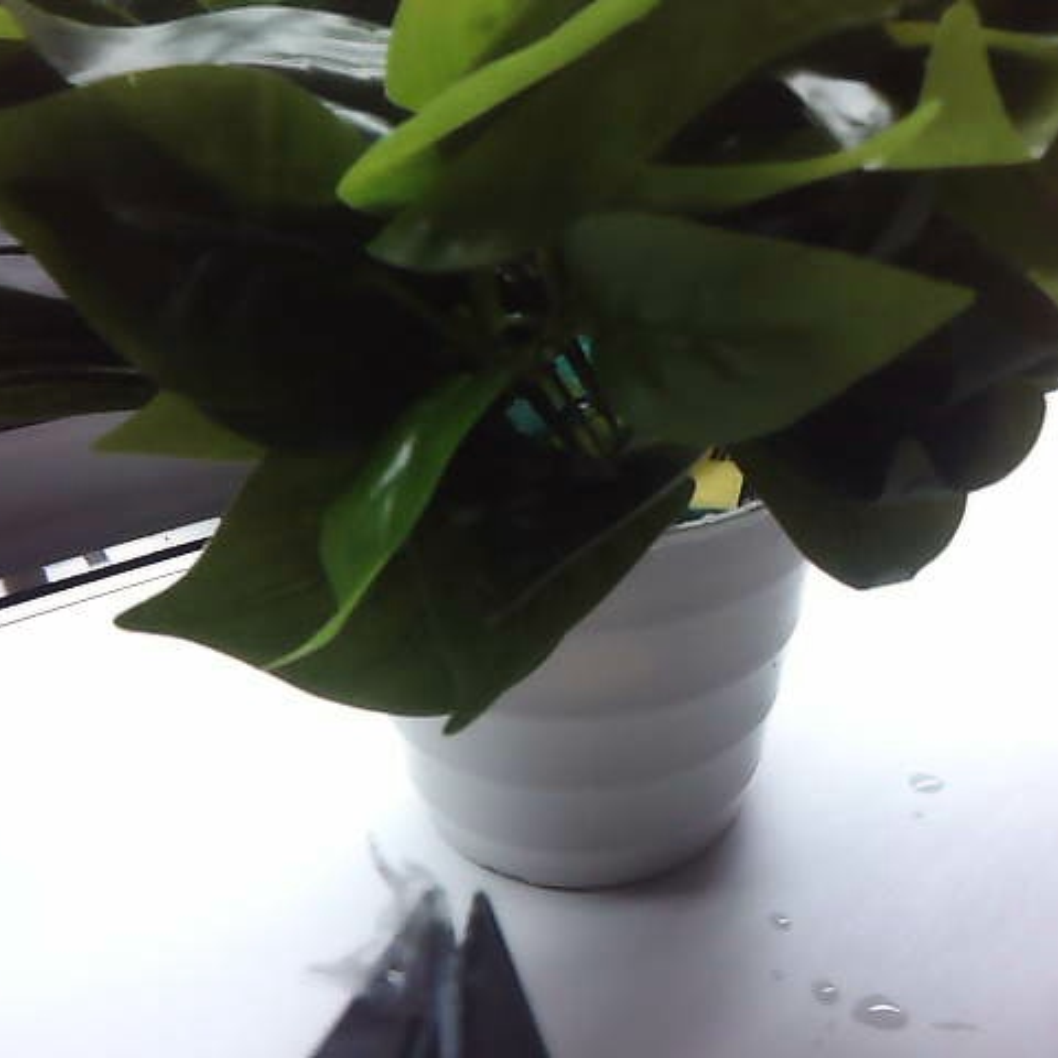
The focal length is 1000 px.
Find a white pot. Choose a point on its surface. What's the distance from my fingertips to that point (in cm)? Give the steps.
Where the fingertips would meet: pixel (449, 932), depth ≈ 9.5 cm
White pot: pixel (618, 686), depth ≈ 25.8 cm
Ahead = object depth − fingertip depth = 25.8 − 9.5 = 16.3 cm
Right of the fingertips ≈ 2.7 cm
Down from the fingertips ≈ 0.2 cm
Total distance = √(ahead² + right² + down²) = √(16.3² + 2.7² + 0.2²) = 16.5 cm
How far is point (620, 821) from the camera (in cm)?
28.9
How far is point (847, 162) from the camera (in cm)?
10.9
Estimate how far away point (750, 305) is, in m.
0.116
